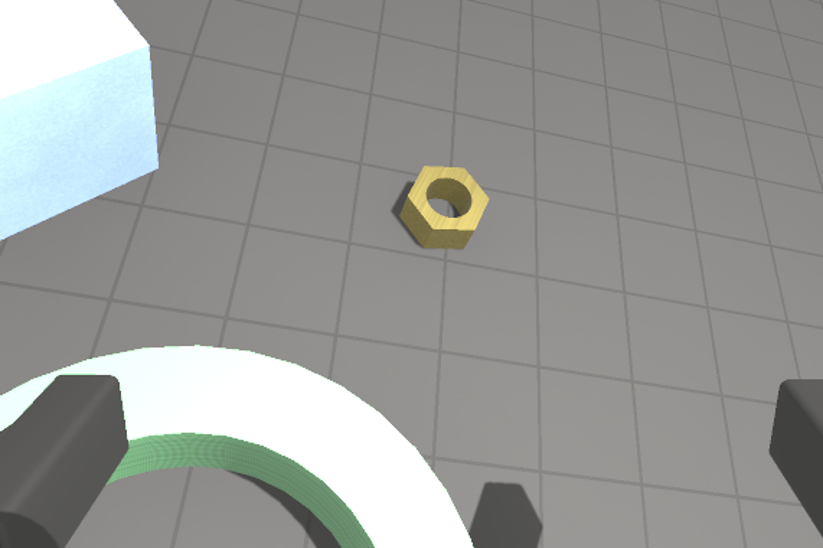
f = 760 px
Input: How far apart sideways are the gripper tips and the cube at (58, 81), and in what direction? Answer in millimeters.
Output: left by 75 mm
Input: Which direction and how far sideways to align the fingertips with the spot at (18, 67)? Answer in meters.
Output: left by 0.082 m
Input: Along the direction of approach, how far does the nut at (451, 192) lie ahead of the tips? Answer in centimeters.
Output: 10.4 cm
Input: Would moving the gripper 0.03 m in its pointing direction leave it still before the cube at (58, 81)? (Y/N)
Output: Y
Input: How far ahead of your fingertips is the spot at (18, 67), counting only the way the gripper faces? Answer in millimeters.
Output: 52 mm
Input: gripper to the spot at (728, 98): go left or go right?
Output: right
